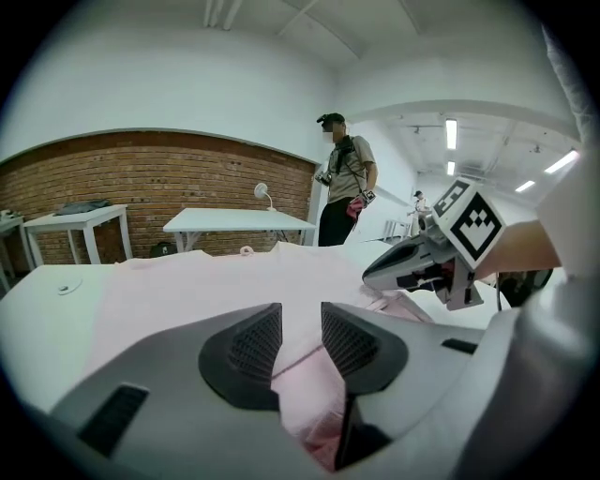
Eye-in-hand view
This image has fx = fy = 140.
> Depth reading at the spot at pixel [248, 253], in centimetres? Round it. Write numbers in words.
thirty-one centimetres
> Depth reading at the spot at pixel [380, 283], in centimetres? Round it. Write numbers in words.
eighteen centimetres
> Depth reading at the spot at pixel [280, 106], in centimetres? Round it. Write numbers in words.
one hundred twenty-four centimetres
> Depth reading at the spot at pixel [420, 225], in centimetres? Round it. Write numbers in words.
seventeen centimetres
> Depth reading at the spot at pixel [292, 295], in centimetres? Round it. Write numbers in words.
nineteen centimetres
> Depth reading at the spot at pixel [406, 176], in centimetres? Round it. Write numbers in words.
three hundred seventy-nine centimetres
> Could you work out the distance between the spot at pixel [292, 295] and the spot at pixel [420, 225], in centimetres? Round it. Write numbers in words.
twenty-one centimetres
